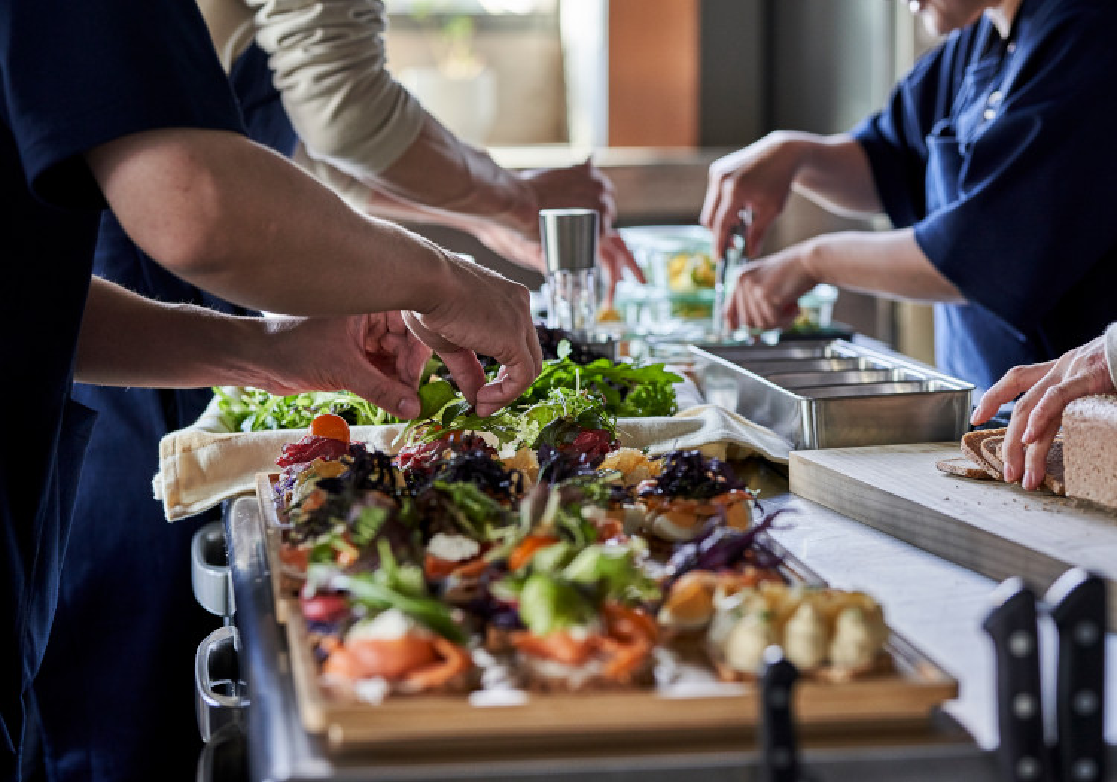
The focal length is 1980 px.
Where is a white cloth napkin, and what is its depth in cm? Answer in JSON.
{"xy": [250, 453], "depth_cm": 153.7}
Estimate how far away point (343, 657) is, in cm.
108.4
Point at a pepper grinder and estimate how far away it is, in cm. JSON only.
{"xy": [571, 268], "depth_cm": 183.7}
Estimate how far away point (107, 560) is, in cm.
197.8
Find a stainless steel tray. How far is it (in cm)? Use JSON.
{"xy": [836, 393], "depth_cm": 160.1}
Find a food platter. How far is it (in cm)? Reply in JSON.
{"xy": [597, 712], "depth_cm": 106.9}
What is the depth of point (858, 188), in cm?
232.2
